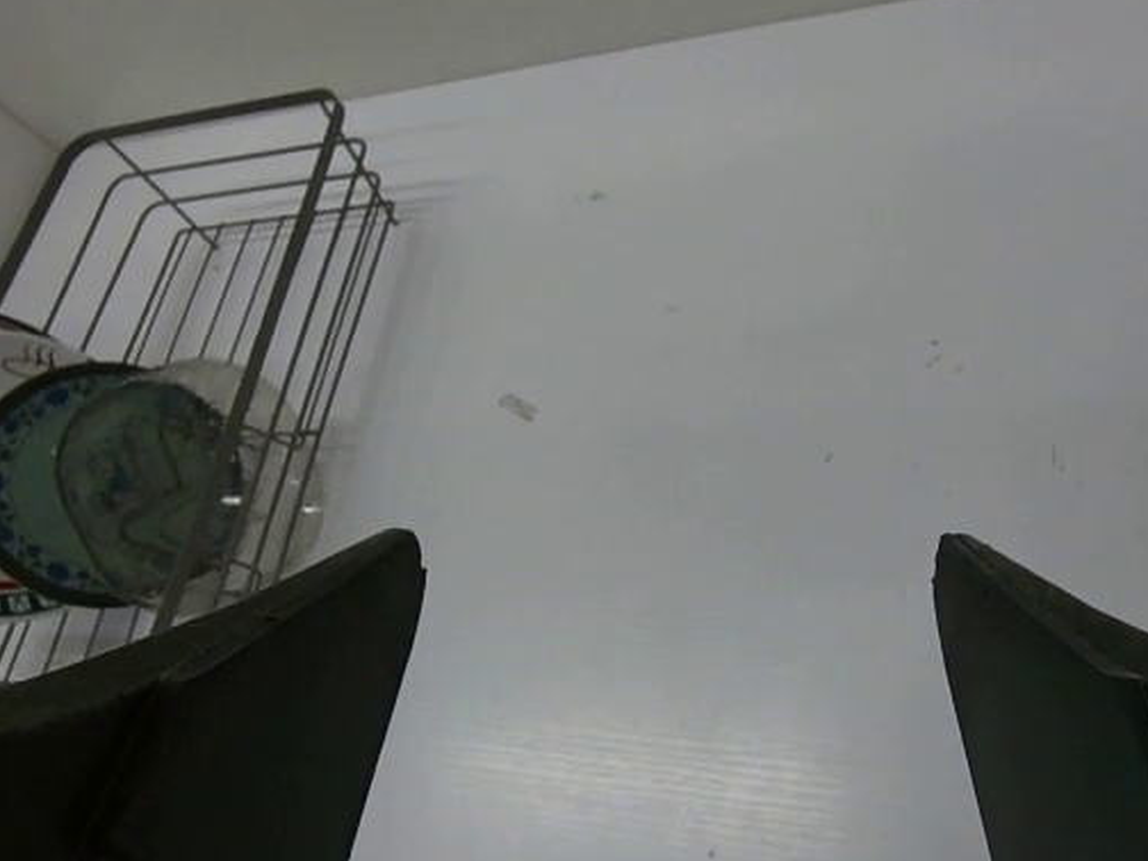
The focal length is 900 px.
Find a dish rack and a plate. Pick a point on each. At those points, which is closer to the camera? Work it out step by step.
Dish rack: at (219, 233), depth ≈ 73.0 cm
Plate: at (12, 488), depth ≈ 46.1 cm
Comparison: 46.1 < 73.0
Closer to the camera: plate
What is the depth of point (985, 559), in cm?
12.7
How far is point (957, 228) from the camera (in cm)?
53.2
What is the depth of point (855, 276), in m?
0.538
